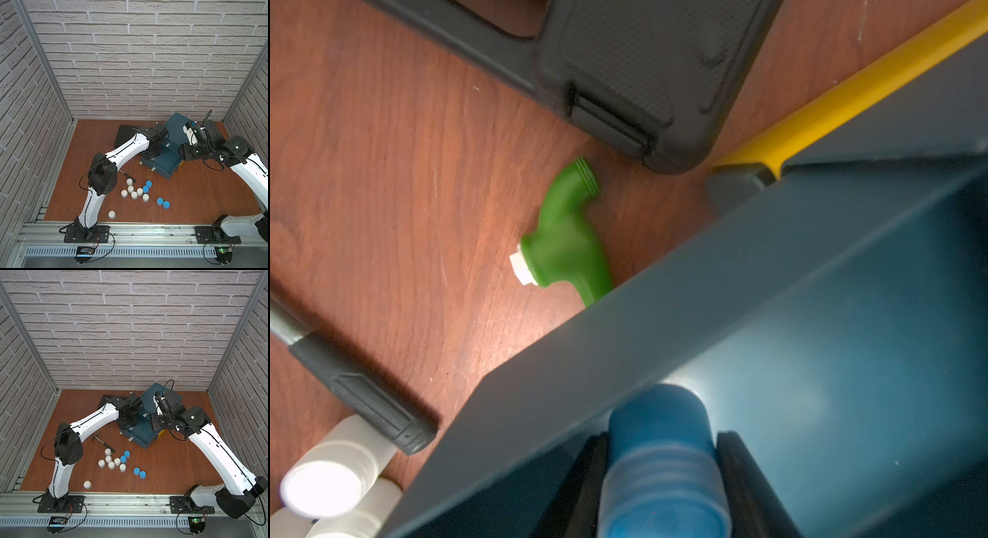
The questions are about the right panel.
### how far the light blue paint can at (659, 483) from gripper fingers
3.1 centimetres.

